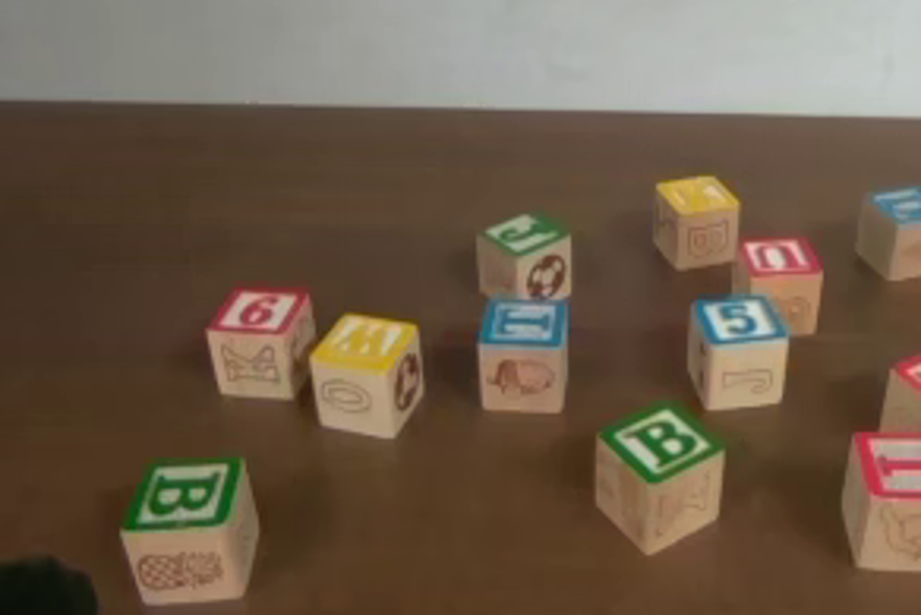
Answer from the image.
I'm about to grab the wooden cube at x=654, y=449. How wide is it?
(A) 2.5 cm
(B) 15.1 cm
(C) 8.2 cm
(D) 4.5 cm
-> D
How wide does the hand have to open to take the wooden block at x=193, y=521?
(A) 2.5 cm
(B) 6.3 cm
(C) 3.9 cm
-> C
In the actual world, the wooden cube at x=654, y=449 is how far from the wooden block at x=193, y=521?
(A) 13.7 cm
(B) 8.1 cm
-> A
